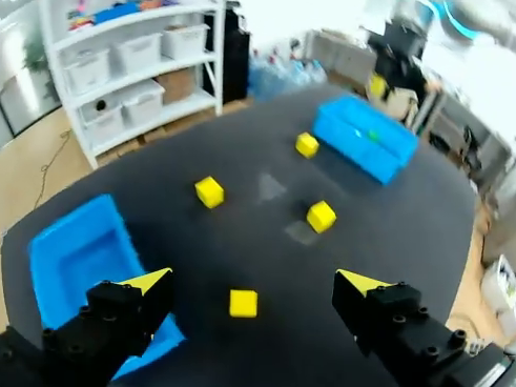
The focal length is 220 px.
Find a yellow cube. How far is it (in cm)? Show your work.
Position in the image: (208, 191)
Edges: (201, 181), (219, 204)
Span in pixels = √((219 - 201)² + (204 - 181)²) = 29 px
True span ≈ 4.8 cm
Distance = focal length × true span / span in pixels = 220 × 4.8 / 29 = 36.4 cm
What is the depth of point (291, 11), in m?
1.85
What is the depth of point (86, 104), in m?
1.06
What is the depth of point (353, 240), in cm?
33.7
